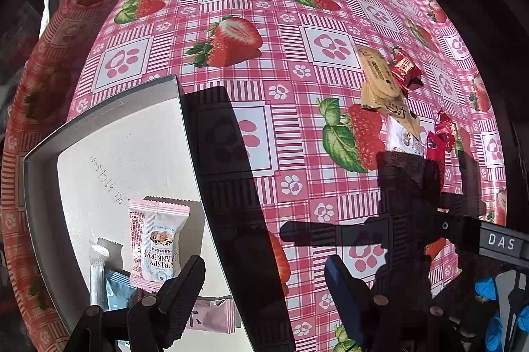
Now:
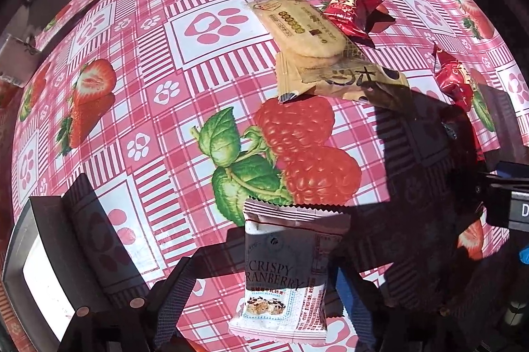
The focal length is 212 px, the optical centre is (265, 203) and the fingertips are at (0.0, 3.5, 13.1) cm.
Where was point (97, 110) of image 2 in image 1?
[243, 53]
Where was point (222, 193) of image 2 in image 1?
[327, 138]
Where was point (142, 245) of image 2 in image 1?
[263, 150]
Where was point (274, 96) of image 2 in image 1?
[358, 103]
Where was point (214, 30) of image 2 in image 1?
[331, 50]
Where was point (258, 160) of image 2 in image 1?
[347, 130]
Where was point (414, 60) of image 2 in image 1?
[426, 112]
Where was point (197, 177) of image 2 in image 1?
[315, 124]
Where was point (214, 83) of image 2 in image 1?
[330, 81]
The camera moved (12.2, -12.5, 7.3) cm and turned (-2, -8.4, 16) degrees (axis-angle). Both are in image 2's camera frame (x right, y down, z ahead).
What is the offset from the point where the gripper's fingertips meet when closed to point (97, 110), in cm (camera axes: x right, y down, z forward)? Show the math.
In image 1: (243, 53)
Lens distortion: too large to triangulate
Estimated depth ≈ 11.9 cm
Right of the camera ≈ -13.7 cm
Down from the camera ≈ -7.6 cm
Offset = (right, down, depth) − fingertips = (-13.7, -7.6, 11.9) − (0.0, 3.5, 13.1) = (-13.7, -11.1, -1.2) cm
Between the fingers? no
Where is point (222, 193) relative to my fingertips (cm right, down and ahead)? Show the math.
In image 1: (327, 138)
Lens distortion: too large to triangulate
Estimated depth ≈ 12.1 cm
Right of the camera = (x − centre x) × depth ÷ focal length = (222 − 265) × 12.1 ÷ 212 = -2.5 cm
Down from the camera = (y − centre y) × depth ÷ focal length = (193 − 203) × 12.1 ÷ 212 = -0.6 cm
Offset = (right, down, depth) − fingertips = (-2.5, -0.6, 12.1) − (0.0, 3.5, 13.1) = (-2.5, -4.1, -1.0) cm
Between the fingers? no
